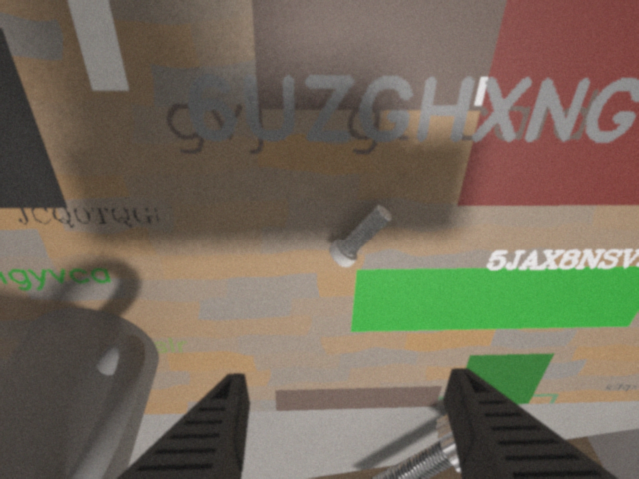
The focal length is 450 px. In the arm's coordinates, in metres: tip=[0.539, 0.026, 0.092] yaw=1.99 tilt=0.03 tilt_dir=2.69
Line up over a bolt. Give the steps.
Bolt: at (359, 237)
Going straight down, the gripper lands at: (333, 258)
Gap right in the picture ≈ 0.011 m
Gap up in the picture ≈ 0.009 m
Picture right, in the arm's axes = (cos(yaw), sin(yaw)) = (cos(1.99), sin(1.99)) = (-0.407, 0.913)
Picture up, in the arm's axes = (-sin(yaw), cos(yaw)) = (-0.913, -0.407)
Move = gap right × picture right + gap up × picture up = 0.011 × (-0.407, 0.913) + 0.009 × (-0.913, -0.407) = (-0.013, 0.006) m
Goal = tip + move = (0.539, 0.026) + (-0.013, 0.006) = (0.526, 0.032) m
Length of the move = √((-0.013)² + 0.006²) = 0.014 m
Already lined up (within 0.02 m)? 0.014 < 0.02, so yes
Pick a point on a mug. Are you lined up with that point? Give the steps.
Mug: at (72, 395)
Going straight down, the gripper lands at: (333, 258)
Gap right in the picture ≈ -0.108 m
Gap up in the picture ≈ -0.037 m
Picture right, in the arm's axes = (cos(yaw), sin(yaw)) = (cos(1.99), sin(1.99)) = (-0.407, 0.913)
Picture up, in the arm's axes = (-sin(yaw), cos(yaw)) = (-0.913, -0.407)
Move = gap right × picture right + gap up × picture up = -0.108 × (-0.407, 0.913) + (-0.037) × (-0.913, -0.407) = (0.078, -0.084) m
Goal = tip + move = (0.539, 0.026) + (0.078, -0.084) = (0.617, -0.058) m
Length of the move = √(0.078² + (-0.084)²) = 0.115 m
Lined up (within 0.02 m)? 0.115 ≥ 0.02, so no
